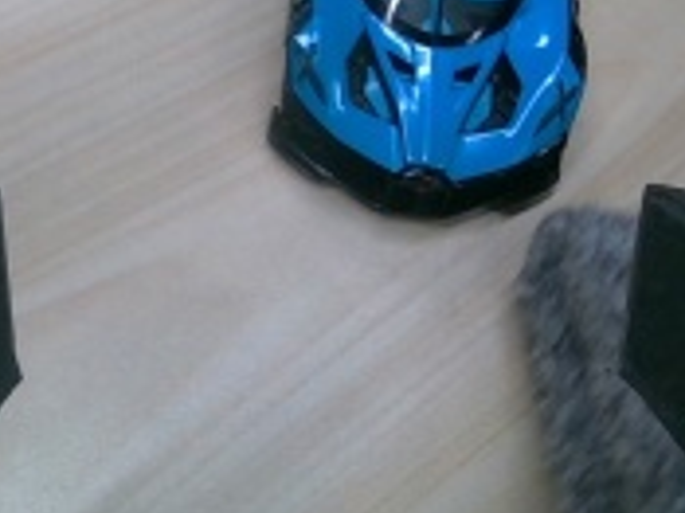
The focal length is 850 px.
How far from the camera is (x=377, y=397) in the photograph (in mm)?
177

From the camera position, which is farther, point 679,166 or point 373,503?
point 679,166

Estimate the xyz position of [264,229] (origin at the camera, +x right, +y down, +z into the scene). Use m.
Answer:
(-0.018, -0.006, 0.188)

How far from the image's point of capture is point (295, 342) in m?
0.179

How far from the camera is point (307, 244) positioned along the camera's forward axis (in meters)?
0.188

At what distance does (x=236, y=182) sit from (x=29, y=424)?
0.069m

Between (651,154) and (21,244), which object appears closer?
(21,244)

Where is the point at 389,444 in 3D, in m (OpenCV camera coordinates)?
(0.009, 0.037, 0.174)

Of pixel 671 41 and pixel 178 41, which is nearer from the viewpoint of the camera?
pixel 178 41

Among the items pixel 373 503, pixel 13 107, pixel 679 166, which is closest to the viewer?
pixel 373 503

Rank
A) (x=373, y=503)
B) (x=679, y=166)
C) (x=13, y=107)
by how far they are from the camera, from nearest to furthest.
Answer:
(x=373, y=503), (x=13, y=107), (x=679, y=166)

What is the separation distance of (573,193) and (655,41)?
0.057 meters

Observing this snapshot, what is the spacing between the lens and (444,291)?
190 mm

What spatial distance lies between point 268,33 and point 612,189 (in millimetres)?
91

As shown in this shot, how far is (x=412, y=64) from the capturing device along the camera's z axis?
185mm

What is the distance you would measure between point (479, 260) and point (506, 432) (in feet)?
0.123

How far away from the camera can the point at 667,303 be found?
9.6cm

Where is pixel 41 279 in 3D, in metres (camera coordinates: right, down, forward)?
(-0.064, 0.005, 0.174)

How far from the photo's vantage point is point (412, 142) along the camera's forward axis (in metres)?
0.182

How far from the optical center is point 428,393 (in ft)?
0.588

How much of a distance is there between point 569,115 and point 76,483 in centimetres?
12.7

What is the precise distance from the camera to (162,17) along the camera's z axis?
0.682 feet

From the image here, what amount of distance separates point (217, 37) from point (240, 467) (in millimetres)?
105
